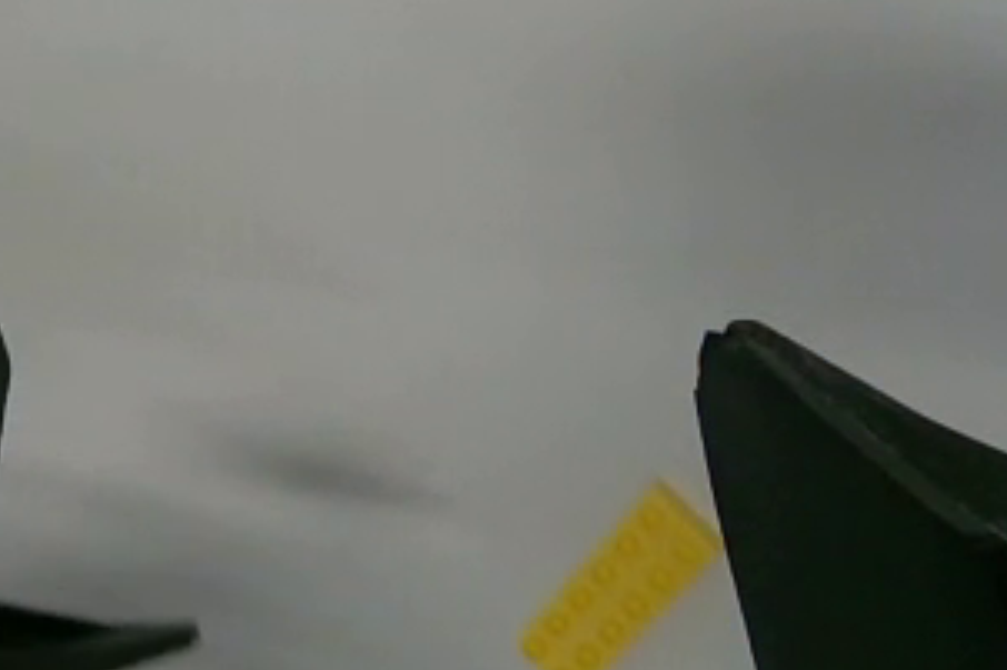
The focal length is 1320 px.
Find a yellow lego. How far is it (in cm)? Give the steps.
Position in the image: (665, 545)
Opposite edges: (587, 565), (652, 623)
Apparent size = sqrt((652 - 587)^2 + (623 - 565)^2) = 87 px
Actual size ≈ 3.0 cm
Depth = focal length * actual size / apparent size = 1320 * 3.0 / 87 = 45.5 cm
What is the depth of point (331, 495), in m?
0.561
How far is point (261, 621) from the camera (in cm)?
59.8
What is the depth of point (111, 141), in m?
0.614
